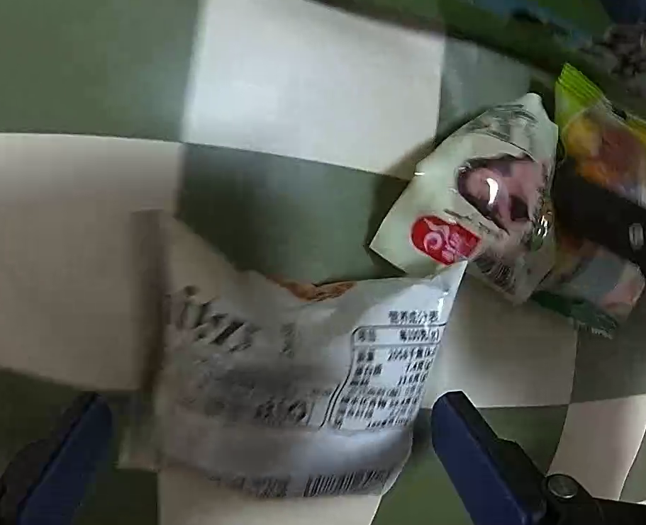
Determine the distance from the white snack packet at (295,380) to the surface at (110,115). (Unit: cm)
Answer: about 8.4 cm
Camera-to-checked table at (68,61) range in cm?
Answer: about 9.6 cm
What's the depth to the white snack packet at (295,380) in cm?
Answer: about 10.0 cm
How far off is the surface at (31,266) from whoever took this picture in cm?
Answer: about 10.1 cm
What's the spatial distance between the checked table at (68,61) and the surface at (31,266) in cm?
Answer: about 5.9 cm
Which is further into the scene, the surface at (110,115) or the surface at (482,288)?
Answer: the surface at (482,288)
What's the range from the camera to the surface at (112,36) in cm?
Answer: about 9.8 cm
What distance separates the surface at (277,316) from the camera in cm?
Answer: about 9.9 cm
